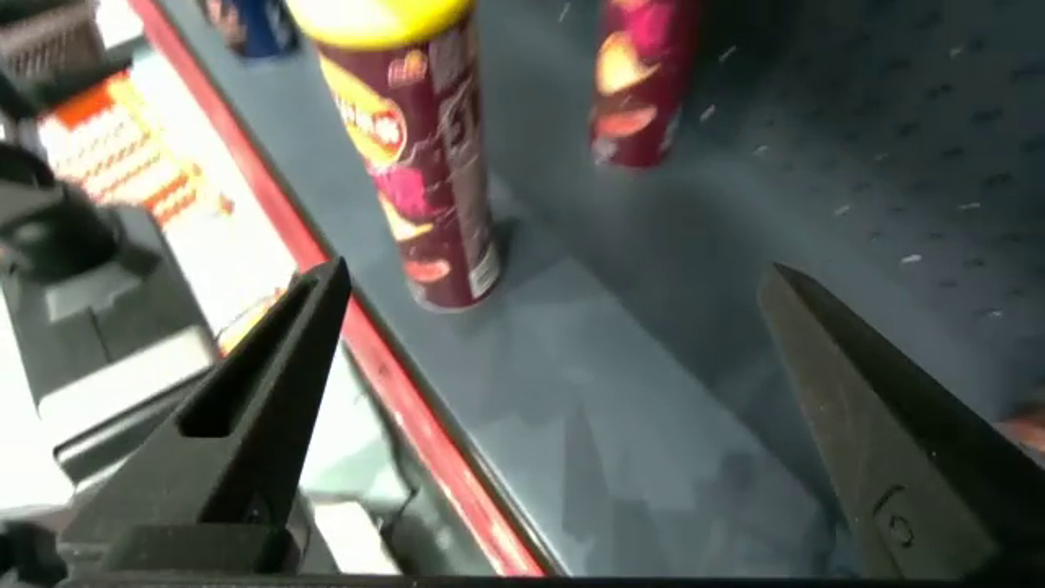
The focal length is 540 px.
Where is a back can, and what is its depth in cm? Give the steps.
Position in the image: (644, 74)
Endpoints: (595, 76), (686, 86)
Size in pixels = sqrt((686 - 595)^2 + (86 - 76)^2) = 92 px
Real size: about 6.4 cm
Distance = focal length * real size / size in pixels = 540 * 6.4 / 92 = 37.6 cm
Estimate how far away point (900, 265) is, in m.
0.368
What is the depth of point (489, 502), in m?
0.312
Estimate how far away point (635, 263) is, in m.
0.384
